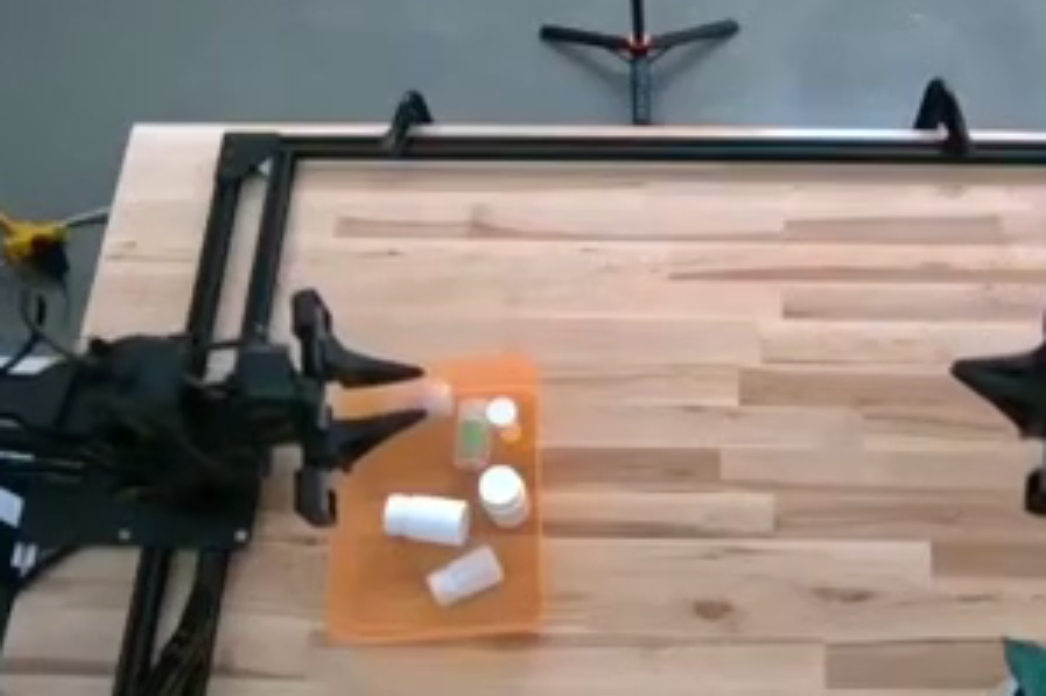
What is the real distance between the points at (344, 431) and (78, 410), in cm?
19.8
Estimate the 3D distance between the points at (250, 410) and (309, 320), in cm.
9.8
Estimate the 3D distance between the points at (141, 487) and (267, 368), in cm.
20.5
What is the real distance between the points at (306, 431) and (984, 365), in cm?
52.1
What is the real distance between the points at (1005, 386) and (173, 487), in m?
0.673
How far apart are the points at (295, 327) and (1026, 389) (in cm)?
56.1
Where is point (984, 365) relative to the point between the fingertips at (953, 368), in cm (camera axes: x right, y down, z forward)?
2.2, -0.3, -0.8
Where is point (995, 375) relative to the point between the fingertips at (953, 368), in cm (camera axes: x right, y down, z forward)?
2.9, 0.5, -1.3
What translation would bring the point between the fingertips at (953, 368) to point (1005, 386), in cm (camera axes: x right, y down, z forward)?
3.5, 1.3, -1.8
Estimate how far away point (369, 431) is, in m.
0.848
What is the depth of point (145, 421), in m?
0.780
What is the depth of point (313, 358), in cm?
87.7
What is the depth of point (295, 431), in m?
0.845
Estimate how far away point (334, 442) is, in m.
0.830
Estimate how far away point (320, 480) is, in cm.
81.5
